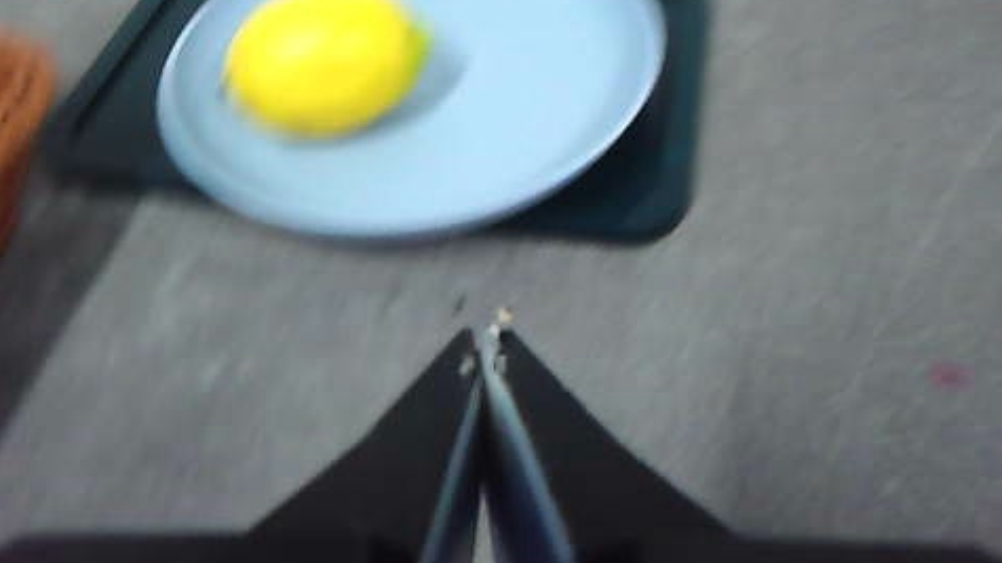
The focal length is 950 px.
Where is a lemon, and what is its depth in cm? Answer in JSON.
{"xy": [317, 57], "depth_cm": 34.9}
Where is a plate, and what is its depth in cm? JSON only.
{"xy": [534, 70], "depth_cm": 40.2}
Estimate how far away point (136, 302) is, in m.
0.349
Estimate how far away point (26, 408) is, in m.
0.321
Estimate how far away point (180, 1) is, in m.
0.474
